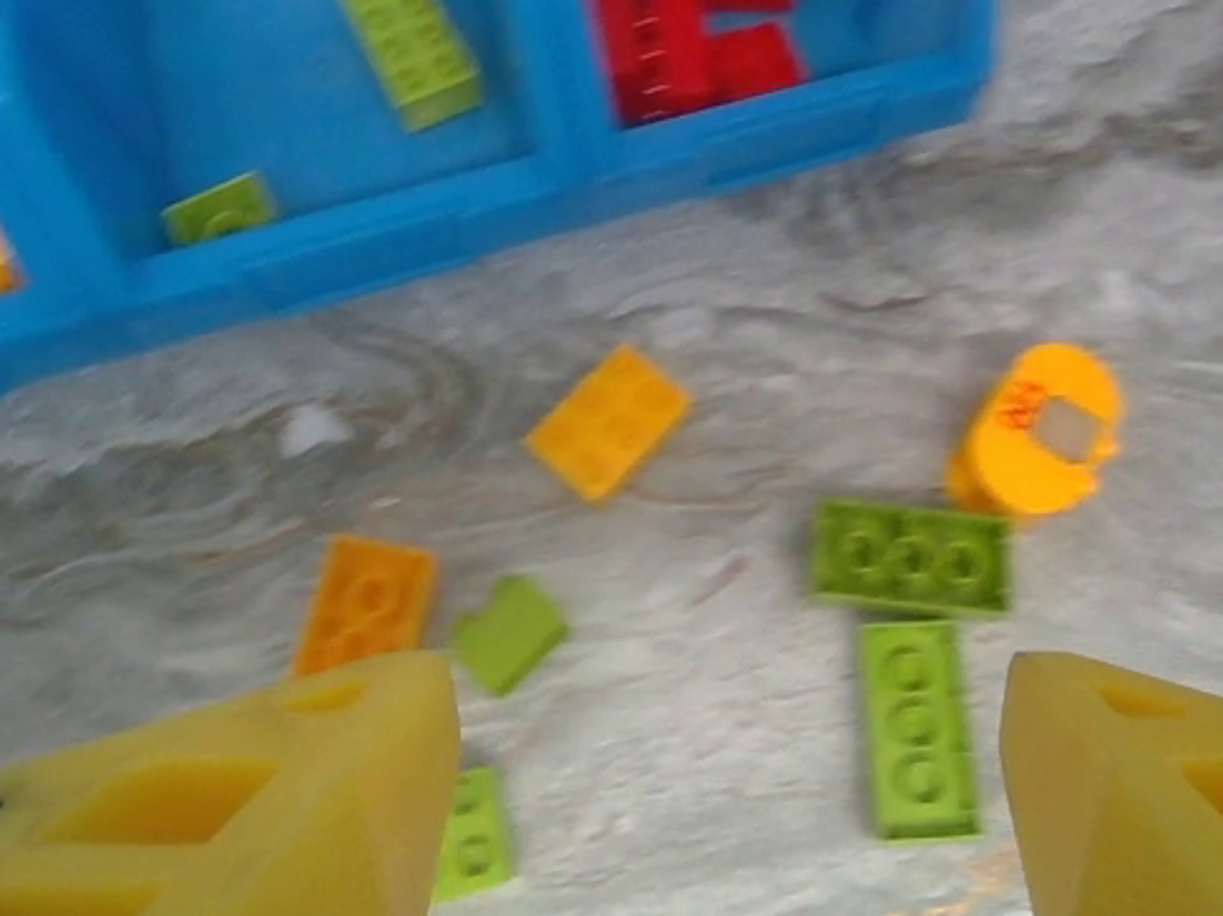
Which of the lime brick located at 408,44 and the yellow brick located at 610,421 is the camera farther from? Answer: the lime brick
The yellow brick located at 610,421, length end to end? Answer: approx. 4.8 cm
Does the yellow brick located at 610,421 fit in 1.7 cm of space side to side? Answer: no
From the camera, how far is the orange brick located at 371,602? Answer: approx. 29.7 cm
